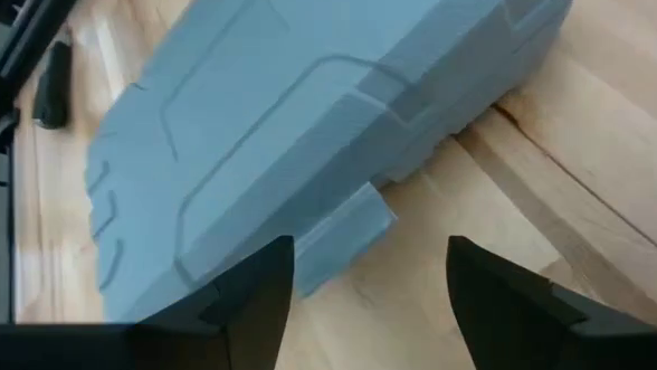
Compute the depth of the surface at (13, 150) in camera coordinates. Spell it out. Four hundred forty-three millimetres
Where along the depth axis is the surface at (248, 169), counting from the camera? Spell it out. One hundred seventeen millimetres
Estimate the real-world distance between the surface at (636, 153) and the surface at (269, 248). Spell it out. One hundred eight millimetres
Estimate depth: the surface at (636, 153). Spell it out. One hundred three millimetres
